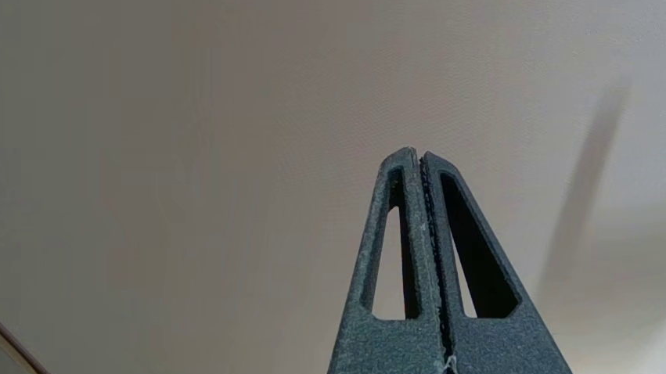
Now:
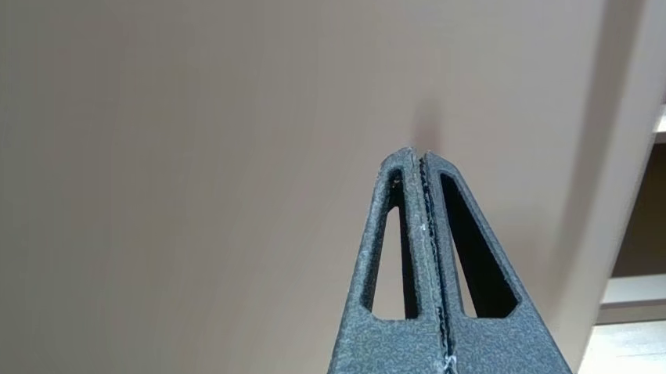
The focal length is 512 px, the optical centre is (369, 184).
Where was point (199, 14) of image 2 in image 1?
out of view
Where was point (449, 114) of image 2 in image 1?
[631, 104]
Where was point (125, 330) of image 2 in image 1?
[246, 317]
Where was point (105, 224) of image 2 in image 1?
[258, 207]
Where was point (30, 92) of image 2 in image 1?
[221, 68]
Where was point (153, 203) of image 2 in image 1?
[311, 187]
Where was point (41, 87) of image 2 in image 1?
[234, 63]
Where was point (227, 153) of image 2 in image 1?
[401, 137]
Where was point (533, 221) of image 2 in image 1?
out of view
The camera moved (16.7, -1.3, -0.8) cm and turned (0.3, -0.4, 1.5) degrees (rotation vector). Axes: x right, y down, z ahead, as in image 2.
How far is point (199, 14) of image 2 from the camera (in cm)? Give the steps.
In image 1: out of view, so can't triangulate
Depth: about 40.2 cm
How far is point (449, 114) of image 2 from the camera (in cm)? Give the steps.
In image 1: (631, 104)
Lens distortion: small
Without the rotation = (631, 104) rotated by (-0.3, 0.4, -1.5) degrees = (633, 100)
Shift in x = 633 - 449 = 184 px
Pixels from centre = 633 - 369 = 264 px
Depth = (focal length * move right - pixels from centre * move ahead) / shift = (512 * 16.7 - 264 * (-0.8)) / 184 = (8550.4 - (-211.2)) / 184 = 8761.6 / 184 = 47.6 cm
